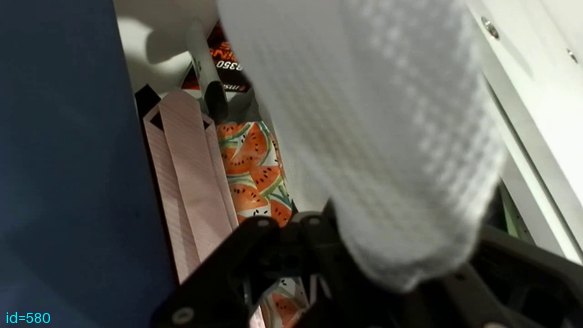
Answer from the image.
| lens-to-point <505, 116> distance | 63.8 centimeters |
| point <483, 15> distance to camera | 73.1 centimeters |
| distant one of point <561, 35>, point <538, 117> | point <561, 35> |
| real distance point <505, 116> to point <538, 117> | 6.0 centimeters |
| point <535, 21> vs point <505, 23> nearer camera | point <505, 23> |
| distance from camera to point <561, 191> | 57.4 centimeters |
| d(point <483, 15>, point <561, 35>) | 62.9 centimeters |
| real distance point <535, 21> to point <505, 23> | 30.7 centimeters |
